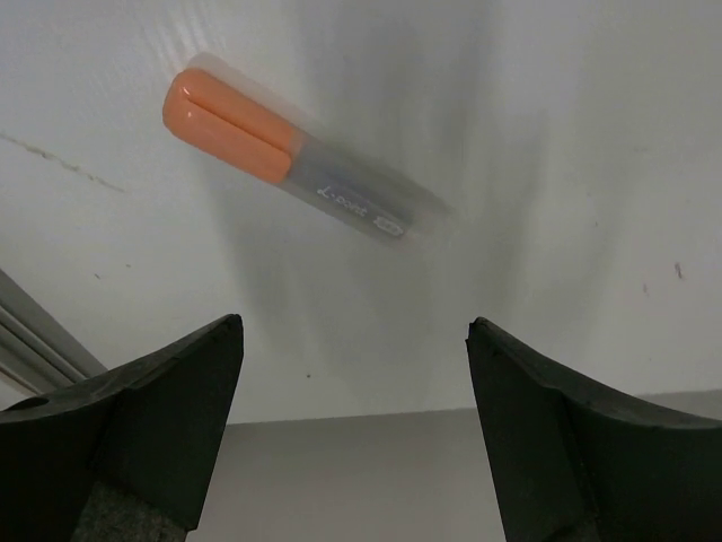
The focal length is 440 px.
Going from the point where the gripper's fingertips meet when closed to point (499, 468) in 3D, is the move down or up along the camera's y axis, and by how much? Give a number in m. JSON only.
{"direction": "down", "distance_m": 0.032}

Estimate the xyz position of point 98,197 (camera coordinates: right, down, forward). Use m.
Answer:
(-0.115, -0.030, 0.185)

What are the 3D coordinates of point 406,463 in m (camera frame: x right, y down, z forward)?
(0.028, 0.155, 0.350)

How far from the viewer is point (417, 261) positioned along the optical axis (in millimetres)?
207

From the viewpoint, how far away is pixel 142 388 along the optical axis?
0.280 feet

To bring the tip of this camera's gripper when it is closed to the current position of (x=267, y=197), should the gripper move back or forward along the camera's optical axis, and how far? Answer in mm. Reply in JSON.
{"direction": "forward", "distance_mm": 34}

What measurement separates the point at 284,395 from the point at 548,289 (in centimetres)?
18.4

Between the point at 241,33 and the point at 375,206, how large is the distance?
0.074 meters

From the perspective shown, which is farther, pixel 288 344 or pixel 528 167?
pixel 288 344

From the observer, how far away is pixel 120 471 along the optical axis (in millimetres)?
78

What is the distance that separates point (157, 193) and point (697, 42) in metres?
0.201

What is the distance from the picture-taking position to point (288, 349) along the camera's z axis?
0.260 meters

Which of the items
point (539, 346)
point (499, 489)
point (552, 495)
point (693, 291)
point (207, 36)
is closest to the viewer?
point (552, 495)

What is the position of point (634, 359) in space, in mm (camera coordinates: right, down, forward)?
(157, 55, 261)

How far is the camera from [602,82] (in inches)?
5.78

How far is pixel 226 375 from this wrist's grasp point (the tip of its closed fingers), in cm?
4.3

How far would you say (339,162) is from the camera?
16.7cm

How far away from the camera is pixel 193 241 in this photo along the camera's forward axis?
0.661 feet

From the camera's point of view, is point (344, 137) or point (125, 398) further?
point (344, 137)

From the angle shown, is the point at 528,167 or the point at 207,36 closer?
the point at 207,36

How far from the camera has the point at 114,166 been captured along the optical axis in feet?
0.571

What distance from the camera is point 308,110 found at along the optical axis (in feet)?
0.511

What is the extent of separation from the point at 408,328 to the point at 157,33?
0.174 meters

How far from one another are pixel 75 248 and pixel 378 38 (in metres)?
0.170

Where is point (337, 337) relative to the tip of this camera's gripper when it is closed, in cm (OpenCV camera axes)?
(-1.3, 2.0, 10.1)

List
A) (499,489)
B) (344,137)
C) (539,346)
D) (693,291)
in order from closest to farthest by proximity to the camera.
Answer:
(499,489)
(344,137)
(693,291)
(539,346)

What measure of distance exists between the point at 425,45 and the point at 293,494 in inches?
13.10
